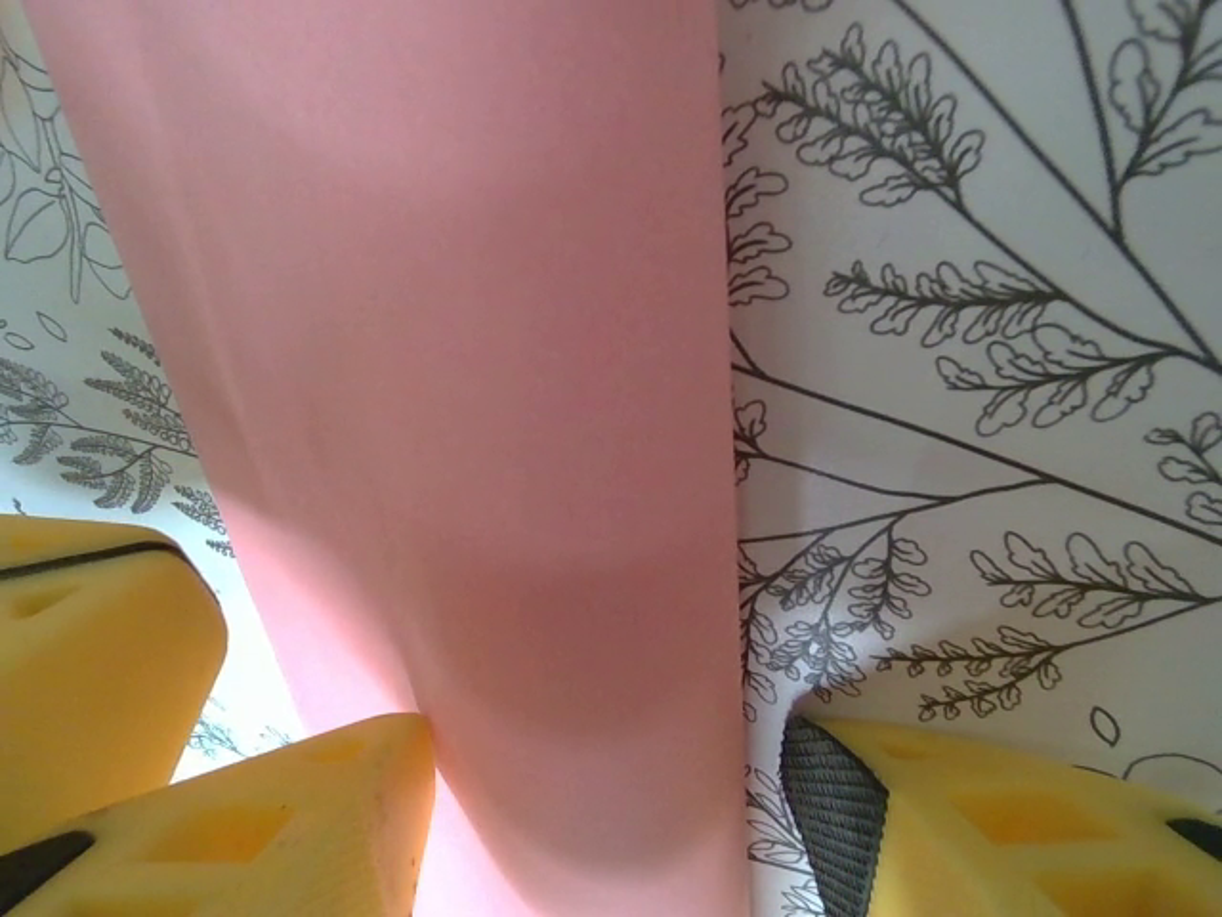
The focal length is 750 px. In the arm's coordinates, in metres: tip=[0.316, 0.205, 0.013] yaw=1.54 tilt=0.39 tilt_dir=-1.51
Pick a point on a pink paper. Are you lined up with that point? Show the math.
Pink paper: at (417, 230)
Going straight down, the gripper lands at: (626, 742)
Gap right in the picture ≈ -0.020 m
Gap up in the picture ≈ 0.061 m
Picture right, in the arm's axes = (cos(yaw), sin(yaw)) = (cos(1.54), sin(1.54)) = (0.031, 1.000)
Picture up, in the arm's axes = (-sin(yaw), cos(yaw)) = (-1.000, 0.031)
Move = gap right × picture right + gap up × picture up = -0.020 × (0.031, 1.000) + 0.061 × (-1.000, 0.031) = (-0.062, -0.018) m
Target = tip + move = (0.316, 0.205) + (-0.062, -0.018) = (0.254, 0.187) m
Length of the move = √((-0.062)² + (-0.018)²) = 0.065 m
Lined up (within 0.02 m)? 0.065 ≥ 0.02, so no
